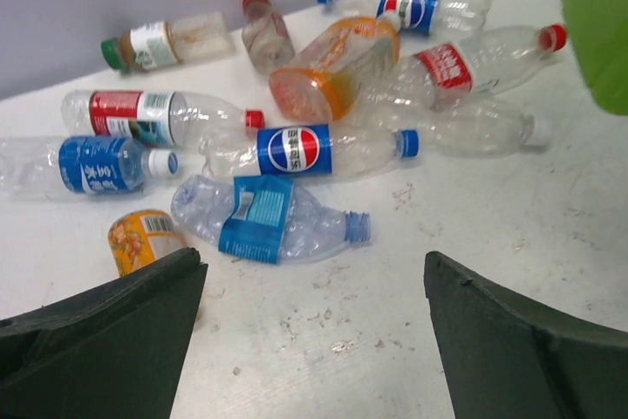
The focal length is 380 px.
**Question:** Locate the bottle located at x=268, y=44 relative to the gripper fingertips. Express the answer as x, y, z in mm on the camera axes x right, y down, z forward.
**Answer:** (-64, -226, 314)

